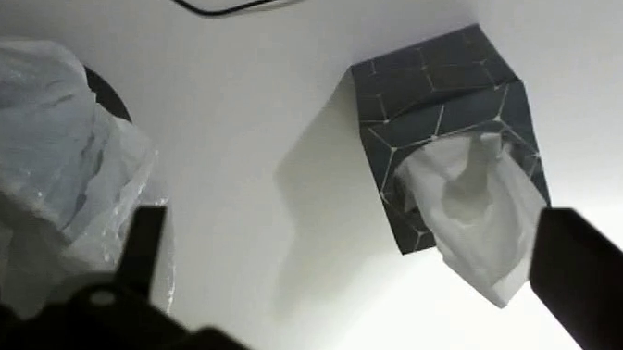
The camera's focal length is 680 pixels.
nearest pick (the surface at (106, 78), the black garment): No black garment in view
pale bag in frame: Yes
